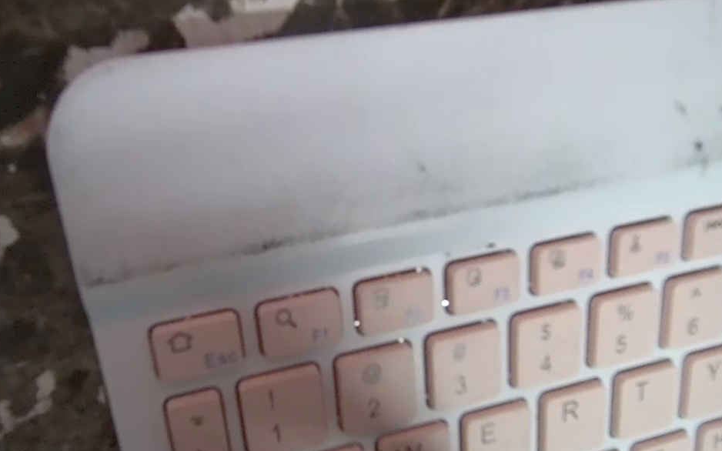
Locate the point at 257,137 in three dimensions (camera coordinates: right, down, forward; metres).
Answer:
(-0.017, -0.013, 0.081)

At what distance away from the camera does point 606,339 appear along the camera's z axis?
0.105 meters

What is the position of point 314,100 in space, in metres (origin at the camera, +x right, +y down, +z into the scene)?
(-0.008, -0.018, 0.083)

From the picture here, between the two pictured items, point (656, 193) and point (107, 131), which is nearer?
point (107, 131)

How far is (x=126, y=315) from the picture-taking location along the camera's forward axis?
0.259ft

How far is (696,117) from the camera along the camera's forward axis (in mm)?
102

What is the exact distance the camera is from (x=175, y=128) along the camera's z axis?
77mm

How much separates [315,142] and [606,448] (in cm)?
8.5

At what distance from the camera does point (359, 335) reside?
0.091 meters

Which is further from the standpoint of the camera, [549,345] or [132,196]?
[549,345]

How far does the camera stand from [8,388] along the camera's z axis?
0.076 metres

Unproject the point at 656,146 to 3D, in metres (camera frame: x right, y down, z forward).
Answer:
(0.053, -0.013, 0.101)

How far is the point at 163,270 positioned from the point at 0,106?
31mm

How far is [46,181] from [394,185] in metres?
0.054

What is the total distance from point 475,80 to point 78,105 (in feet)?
0.201

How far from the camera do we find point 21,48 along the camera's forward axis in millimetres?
70

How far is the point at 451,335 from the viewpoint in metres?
0.096

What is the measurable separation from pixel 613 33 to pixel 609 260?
0.038 metres

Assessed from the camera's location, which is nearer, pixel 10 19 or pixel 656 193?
pixel 10 19

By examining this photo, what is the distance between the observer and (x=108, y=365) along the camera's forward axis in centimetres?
7.9

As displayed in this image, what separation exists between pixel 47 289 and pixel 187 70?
3.8 centimetres
